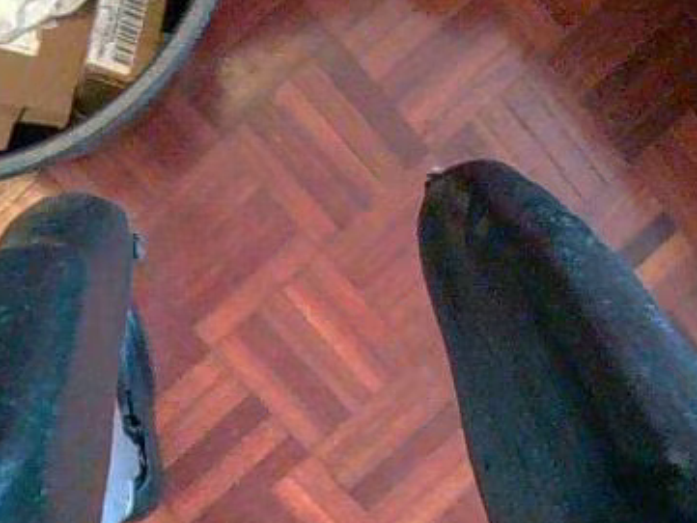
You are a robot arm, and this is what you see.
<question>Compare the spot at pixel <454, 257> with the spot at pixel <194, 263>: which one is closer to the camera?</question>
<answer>the spot at pixel <454, 257></answer>
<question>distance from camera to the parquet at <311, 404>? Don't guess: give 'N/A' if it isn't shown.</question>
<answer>approx. 66.5 cm</answer>
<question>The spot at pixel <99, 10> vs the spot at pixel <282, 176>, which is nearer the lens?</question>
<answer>the spot at pixel <99, 10></answer>
